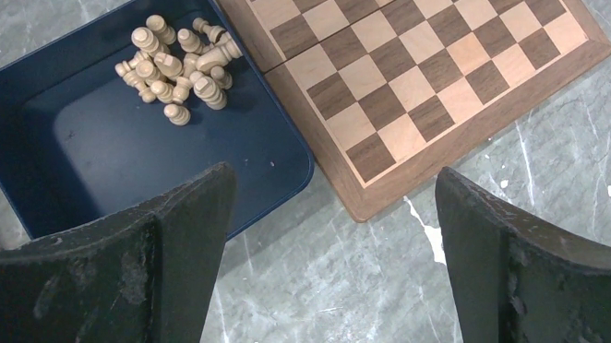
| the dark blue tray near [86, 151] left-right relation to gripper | Left |
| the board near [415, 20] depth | 348 millimeters |
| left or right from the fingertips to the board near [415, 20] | Right |
